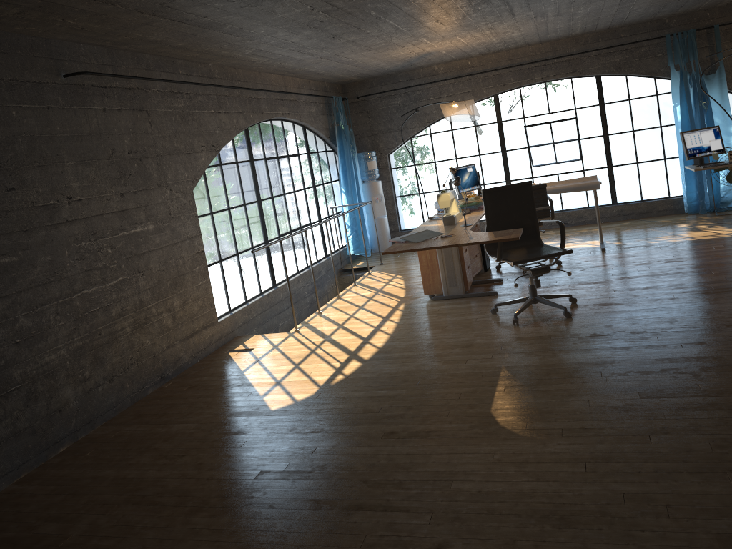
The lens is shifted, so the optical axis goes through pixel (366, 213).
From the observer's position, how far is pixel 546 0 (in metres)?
5.57

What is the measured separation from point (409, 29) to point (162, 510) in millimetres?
4496

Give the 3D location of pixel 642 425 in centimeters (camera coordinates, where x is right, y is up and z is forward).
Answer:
(128, -98, 292)

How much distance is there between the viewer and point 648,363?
3618 mm

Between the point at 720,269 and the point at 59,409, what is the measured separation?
5.10 meters

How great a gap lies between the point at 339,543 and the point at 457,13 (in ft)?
14.5

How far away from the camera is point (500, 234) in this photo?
444 cm

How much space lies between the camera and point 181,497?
297cm

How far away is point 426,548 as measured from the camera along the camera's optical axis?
2.29 metres

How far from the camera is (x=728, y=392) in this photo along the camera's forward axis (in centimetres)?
311

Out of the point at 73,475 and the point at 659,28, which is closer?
the point at 73,475

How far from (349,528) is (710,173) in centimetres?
713

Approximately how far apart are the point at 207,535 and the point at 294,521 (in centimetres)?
36

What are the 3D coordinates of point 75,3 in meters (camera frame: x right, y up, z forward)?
(-1.59, 1.15, 3.45)

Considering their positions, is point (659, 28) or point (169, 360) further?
point (659, 28)

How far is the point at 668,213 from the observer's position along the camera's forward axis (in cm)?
830

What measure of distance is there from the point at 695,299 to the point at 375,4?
319 centimetres

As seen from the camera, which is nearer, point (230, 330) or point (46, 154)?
point (46, 154)

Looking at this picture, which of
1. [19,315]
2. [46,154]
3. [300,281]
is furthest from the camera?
[300,281]

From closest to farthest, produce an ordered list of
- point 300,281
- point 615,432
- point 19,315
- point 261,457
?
point 615,432, point 261,457, point 19,315, point 300,281

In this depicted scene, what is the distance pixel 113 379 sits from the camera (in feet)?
13.9

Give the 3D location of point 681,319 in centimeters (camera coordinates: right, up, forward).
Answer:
(213, -72, 426)

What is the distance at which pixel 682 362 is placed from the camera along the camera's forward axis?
3560 millimetres
